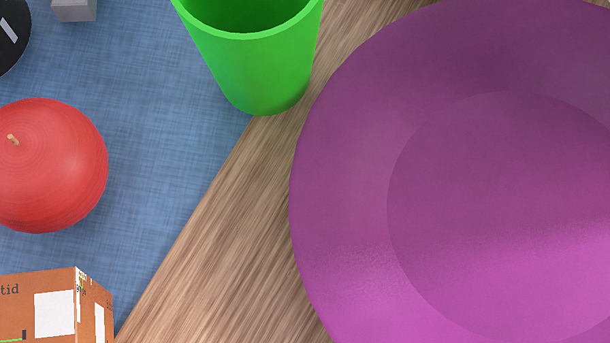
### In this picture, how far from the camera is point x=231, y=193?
About 0.461 m.

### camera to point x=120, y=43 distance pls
Maybe 0.494 m.

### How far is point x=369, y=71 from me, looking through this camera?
That's 0.460 m.

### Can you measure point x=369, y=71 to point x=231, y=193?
0.098 m or so.

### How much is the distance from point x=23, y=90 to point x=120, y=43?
0.060 m or so.

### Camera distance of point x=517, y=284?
About 0.437 m from the camera.

